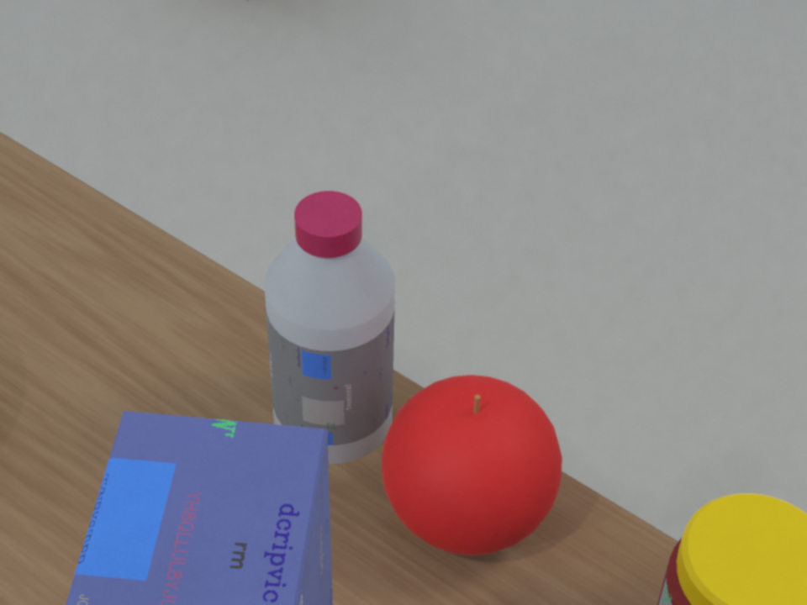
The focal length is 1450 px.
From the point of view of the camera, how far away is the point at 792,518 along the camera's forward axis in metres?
0.532

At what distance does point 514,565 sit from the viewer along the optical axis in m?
0.683

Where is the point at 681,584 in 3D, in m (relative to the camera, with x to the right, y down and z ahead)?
(0.101, 0.102, 0.526)

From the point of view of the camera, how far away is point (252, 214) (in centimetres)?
203.2

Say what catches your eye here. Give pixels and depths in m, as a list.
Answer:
- bottle (332,328): 0.651 m

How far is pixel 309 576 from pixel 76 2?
213.4 centimetres

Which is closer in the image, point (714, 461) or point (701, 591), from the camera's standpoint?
point (701, 591)

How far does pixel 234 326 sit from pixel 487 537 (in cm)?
21.0

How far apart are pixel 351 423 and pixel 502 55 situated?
5.470 ft

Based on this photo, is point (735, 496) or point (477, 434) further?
point (477, 434)

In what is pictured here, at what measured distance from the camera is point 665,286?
1.950m

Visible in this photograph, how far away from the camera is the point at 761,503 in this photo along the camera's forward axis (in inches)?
21.12

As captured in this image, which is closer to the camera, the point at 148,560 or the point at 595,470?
the point at 148,560

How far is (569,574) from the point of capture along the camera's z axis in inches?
26.80

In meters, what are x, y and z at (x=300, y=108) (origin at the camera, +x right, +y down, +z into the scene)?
(-0.155, -0.293, 2.195)

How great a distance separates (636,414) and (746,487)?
6.33 inches

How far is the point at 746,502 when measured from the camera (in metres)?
0.537

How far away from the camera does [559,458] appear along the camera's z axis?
0.664 meters
